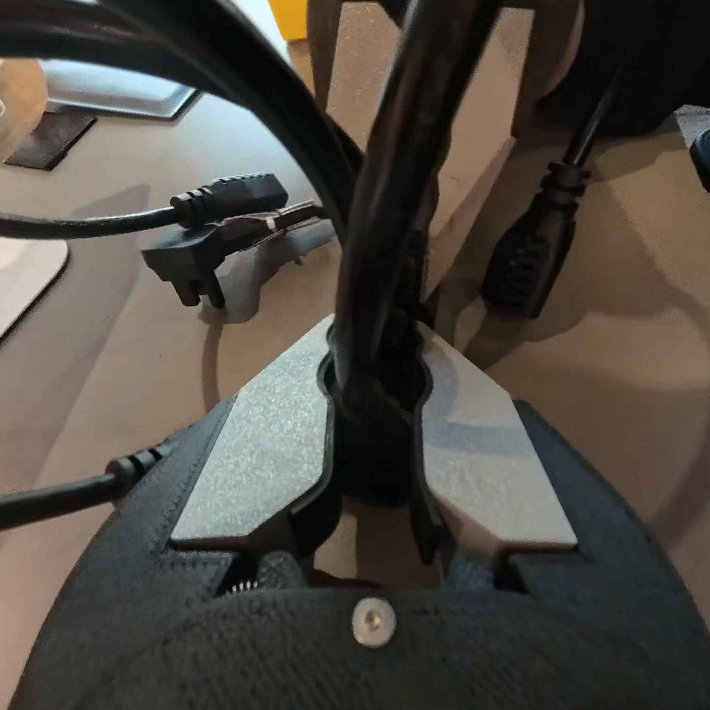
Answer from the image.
> Quick one: the three-pin plug at (187, 262) or the spot at pixel (672, 443), which is farther out from the camera? Answer in JSON.
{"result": "three-pin plug at (187, 262)"}
> Quick one: the spot at pixel (509, 529) or the moulded connector at (231, 197), which is farther out from the camera? Answer in JSON.
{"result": "moulded connector at (231, 197)"}
> Quick one: the spot at pixel (486, 302) or the spot at pixel (131, 254), which is farther out from the camera? Answer in JSON.
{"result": "spot at pixel (131, 254)"}
> Quick one: the spot at pixel (326, 3) or the tan table at (76, 397), which is farther out from the camera? Answer in JSON.
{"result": "tan table at (76, 397)"}
> Quick one: the spot at pixel (193, 217) or the spot at pixel (10, 289), which is farther out from the camera? Answer in JSON.
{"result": "spot at pixel (10, 289)"}
